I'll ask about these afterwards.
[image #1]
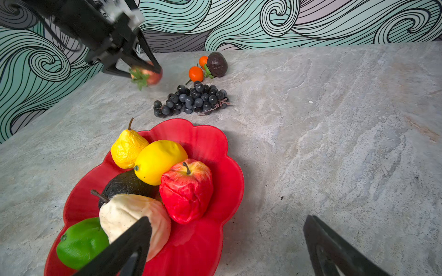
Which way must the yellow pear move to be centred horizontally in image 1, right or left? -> right
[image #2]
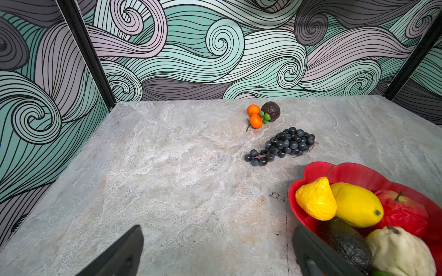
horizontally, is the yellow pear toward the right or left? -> right
